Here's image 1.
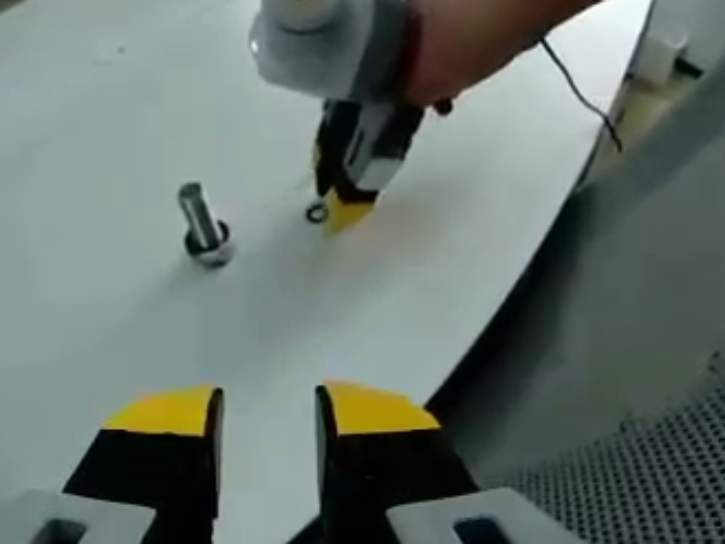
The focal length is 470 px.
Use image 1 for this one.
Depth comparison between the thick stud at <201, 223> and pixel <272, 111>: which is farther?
pixel <272, 111>
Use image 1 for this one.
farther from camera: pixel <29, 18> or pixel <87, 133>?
pixel <29, 18>
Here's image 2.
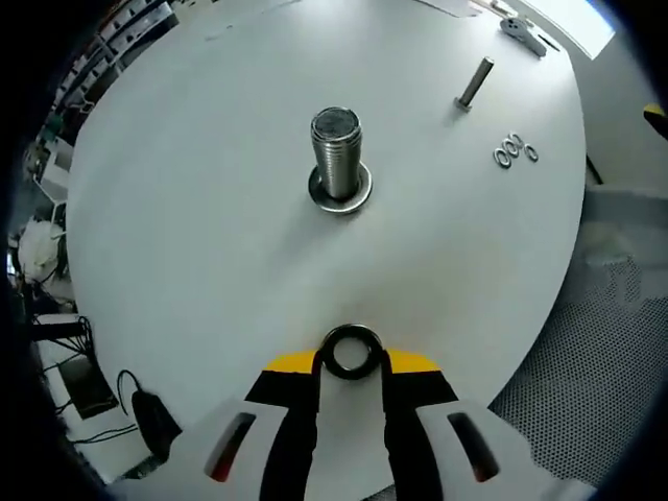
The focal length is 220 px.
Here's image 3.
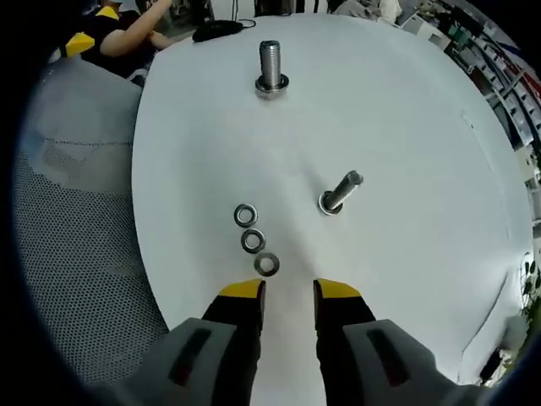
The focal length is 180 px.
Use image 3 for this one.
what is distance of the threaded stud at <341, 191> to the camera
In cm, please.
10.3 cm
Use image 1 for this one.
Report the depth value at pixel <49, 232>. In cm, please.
35.6 cm
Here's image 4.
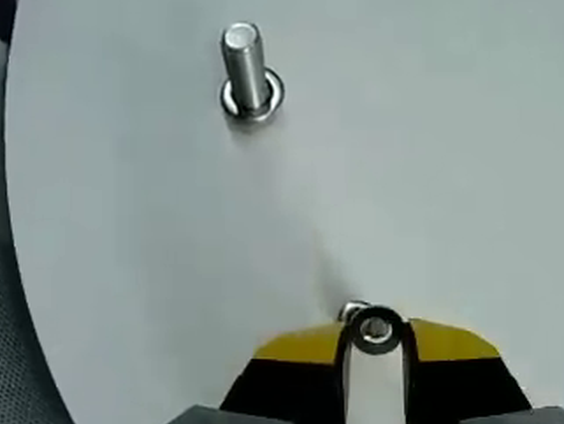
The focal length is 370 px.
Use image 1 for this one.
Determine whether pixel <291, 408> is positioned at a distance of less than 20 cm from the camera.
no
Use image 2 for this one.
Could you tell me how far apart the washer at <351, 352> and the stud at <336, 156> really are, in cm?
10.7 cm
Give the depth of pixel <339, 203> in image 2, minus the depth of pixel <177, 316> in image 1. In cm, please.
-19.3 cm
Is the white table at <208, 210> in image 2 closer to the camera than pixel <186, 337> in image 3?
no
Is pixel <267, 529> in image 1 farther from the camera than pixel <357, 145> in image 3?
yes
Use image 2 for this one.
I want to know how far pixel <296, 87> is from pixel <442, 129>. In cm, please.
13.0 cm
